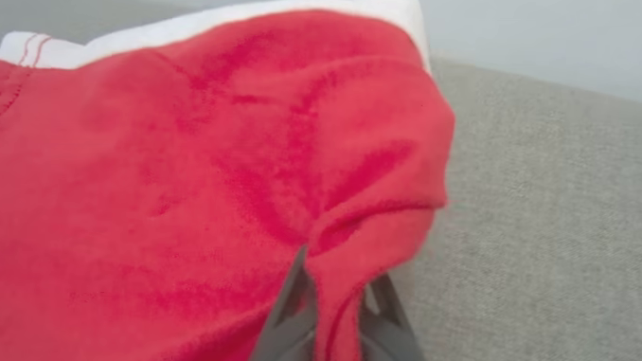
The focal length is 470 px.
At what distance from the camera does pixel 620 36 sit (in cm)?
38.0

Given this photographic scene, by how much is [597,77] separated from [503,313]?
1.095 ft

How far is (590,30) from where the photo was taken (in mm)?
387

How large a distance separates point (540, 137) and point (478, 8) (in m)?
0.211

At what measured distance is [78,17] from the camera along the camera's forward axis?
350 millimetres

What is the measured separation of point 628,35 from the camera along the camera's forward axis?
378 mm

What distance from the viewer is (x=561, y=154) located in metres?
0.230

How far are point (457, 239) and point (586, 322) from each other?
0.057 m

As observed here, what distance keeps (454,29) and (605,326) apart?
332 mm

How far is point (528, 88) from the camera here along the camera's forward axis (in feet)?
0.929

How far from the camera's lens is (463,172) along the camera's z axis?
21.8 cm

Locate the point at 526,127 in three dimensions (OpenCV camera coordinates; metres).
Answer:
(0.111, -0.029, 0.248)

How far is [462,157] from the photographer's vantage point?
227 mm

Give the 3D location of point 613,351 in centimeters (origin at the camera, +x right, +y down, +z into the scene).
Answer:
(10.2, 5.9, 14.8)

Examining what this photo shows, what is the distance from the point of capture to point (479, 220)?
0.639 feet

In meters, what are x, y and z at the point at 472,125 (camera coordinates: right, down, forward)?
(0.081, -0.029, 0.248)
